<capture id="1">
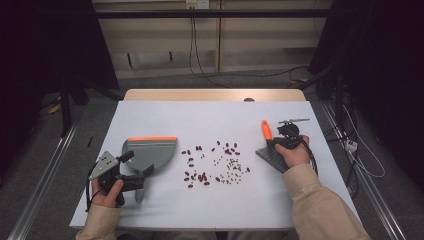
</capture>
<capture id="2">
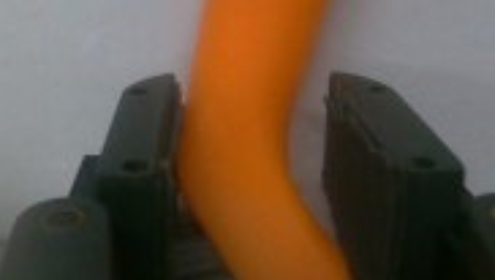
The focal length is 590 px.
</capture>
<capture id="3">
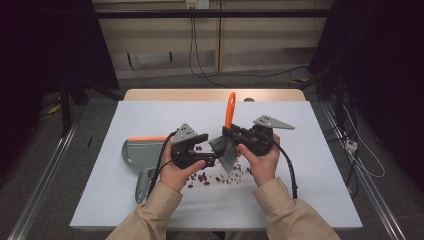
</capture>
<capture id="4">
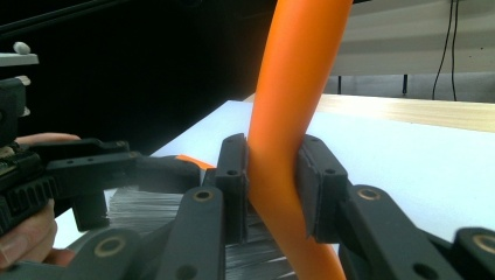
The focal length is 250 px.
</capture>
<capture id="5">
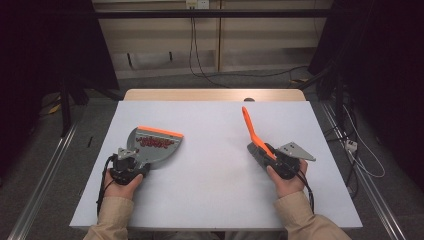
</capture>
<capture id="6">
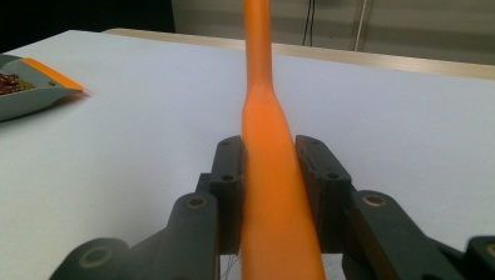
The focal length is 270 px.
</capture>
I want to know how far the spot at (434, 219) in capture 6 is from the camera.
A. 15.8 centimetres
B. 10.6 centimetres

A

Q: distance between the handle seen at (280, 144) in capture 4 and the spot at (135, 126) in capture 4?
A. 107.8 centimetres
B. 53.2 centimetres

A

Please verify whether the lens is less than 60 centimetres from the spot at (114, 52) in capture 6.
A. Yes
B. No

A

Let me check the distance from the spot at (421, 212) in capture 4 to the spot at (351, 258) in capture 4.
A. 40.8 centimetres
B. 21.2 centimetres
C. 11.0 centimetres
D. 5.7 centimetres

B

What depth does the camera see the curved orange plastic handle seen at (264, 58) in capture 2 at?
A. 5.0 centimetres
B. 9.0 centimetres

B

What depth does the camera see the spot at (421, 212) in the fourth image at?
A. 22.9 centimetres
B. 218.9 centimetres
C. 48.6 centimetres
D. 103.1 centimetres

A

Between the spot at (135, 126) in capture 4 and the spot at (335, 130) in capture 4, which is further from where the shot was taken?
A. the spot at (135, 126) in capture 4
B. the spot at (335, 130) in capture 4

A

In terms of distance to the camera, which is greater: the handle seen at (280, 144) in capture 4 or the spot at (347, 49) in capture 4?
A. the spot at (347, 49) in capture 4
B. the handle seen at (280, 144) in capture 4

A

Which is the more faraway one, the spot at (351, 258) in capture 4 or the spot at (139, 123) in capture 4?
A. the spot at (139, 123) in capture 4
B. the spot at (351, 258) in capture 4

A

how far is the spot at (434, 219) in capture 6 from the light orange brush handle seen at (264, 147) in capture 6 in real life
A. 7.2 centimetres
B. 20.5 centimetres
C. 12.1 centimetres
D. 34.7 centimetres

C

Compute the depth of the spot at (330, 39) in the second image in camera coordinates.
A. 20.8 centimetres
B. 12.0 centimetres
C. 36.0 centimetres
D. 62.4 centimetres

B

